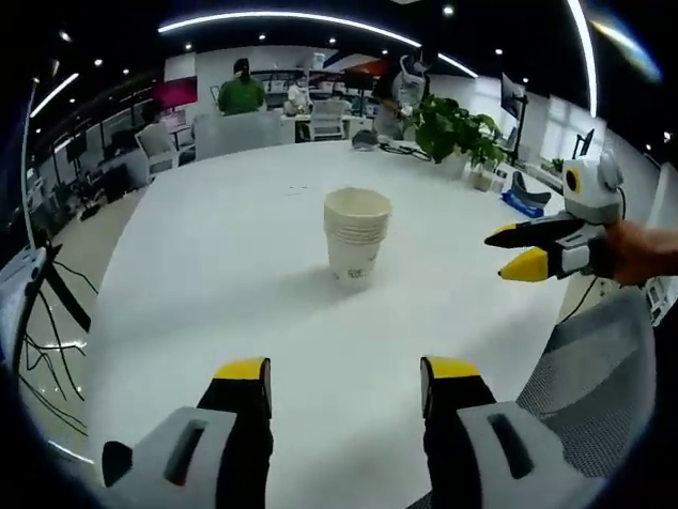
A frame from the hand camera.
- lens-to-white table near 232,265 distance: 32.9 cm
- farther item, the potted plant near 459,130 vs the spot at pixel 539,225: the potted plant near 459,130
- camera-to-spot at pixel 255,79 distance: 164.0 cm
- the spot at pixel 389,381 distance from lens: 20.3 cm
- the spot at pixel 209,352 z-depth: 21.4 cm
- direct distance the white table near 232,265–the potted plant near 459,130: 77.5 cm
